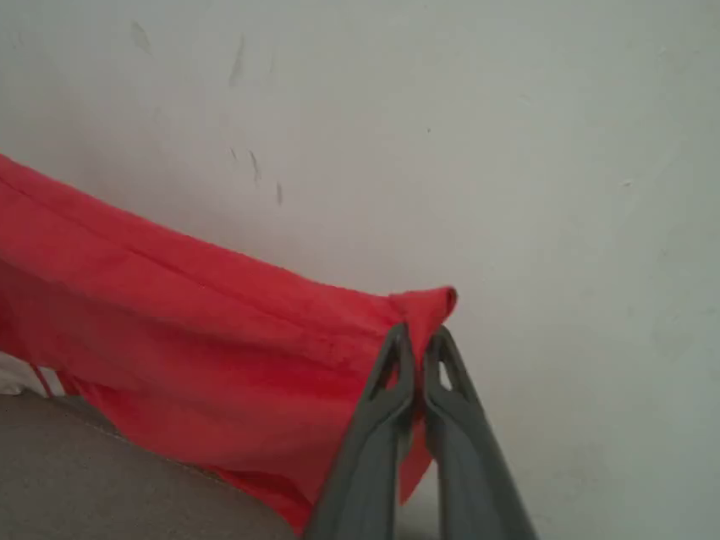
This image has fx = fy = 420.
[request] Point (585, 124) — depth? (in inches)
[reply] 7.7 in from the camera.
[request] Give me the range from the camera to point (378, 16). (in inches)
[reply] 8.2 in from the camera.
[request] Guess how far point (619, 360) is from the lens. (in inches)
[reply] Its depth is about 9.8 in.
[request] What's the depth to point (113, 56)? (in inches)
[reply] 10.6 in or so.
